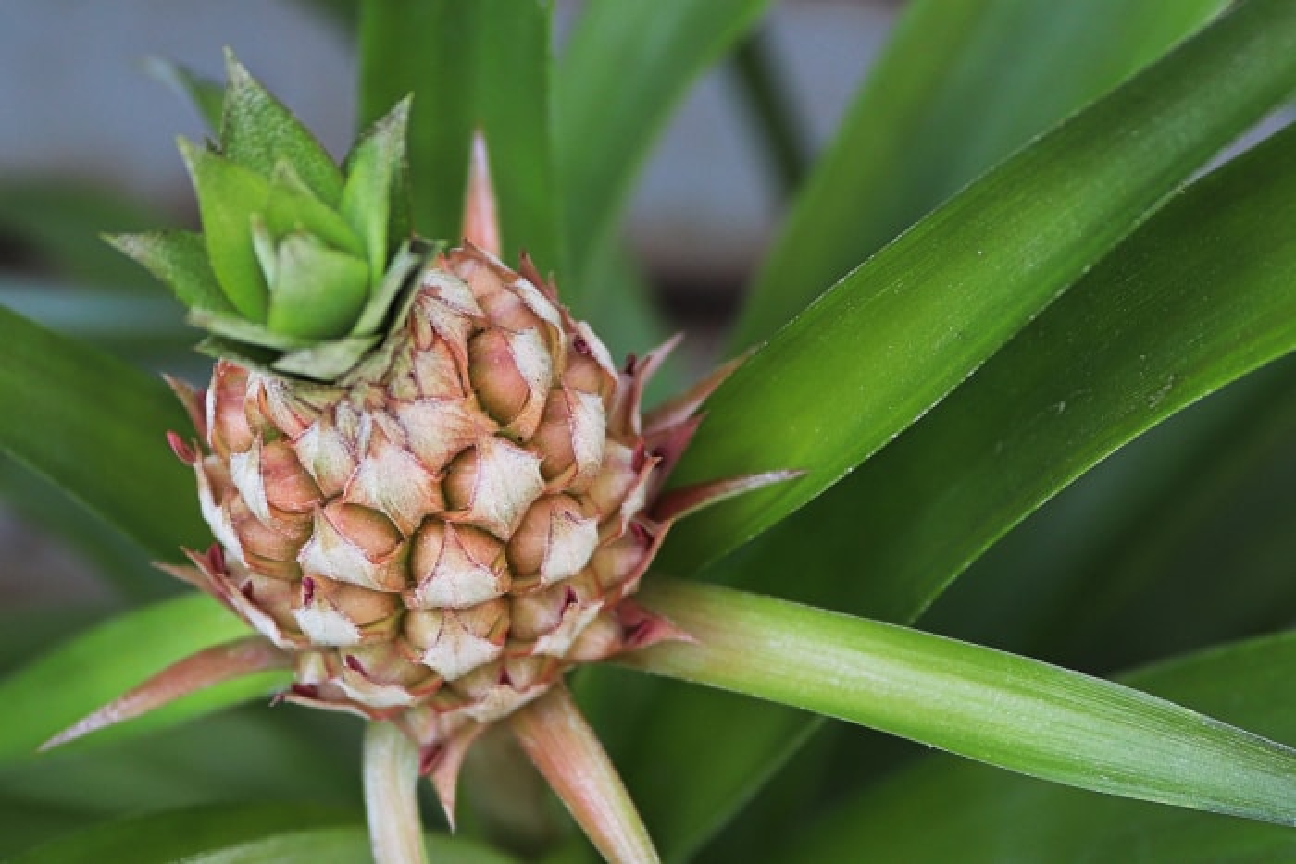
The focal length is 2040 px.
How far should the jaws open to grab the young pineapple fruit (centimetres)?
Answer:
10cm
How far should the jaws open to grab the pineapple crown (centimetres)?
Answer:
6cm
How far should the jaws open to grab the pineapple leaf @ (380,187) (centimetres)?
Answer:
1cm
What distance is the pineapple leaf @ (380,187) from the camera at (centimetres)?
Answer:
36cm
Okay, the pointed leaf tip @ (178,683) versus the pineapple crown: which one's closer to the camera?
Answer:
the pineapple crown
